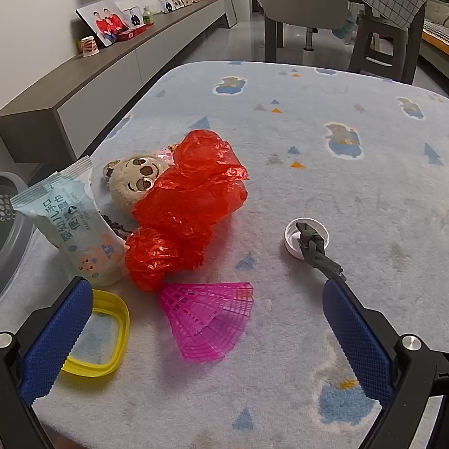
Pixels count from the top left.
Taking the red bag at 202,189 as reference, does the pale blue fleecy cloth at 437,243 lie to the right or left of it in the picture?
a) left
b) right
b) right
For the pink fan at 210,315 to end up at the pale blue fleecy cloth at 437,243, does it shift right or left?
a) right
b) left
a) right
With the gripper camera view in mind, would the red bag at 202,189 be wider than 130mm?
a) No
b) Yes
a) No
